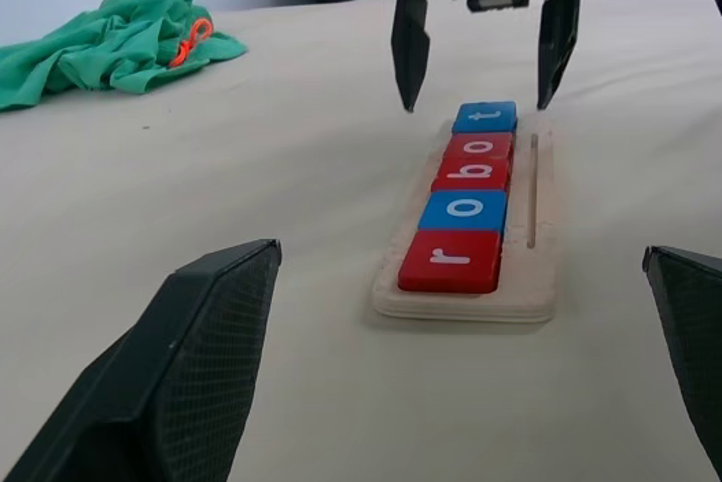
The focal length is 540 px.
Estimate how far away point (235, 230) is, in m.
0.243
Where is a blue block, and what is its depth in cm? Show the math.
Location: (450, 210)
Edge pixels: (425, 209), (504, 212)
Apparent size = √((504 − 425)² + (212 − 209)²) = 79 px
Real size ≈ 3.2 cm
Depth = focal length × real size / apparent size = 540 × 3.2 / 79 = 21.9 cm
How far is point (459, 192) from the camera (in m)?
0.225
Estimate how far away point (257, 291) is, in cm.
9.0
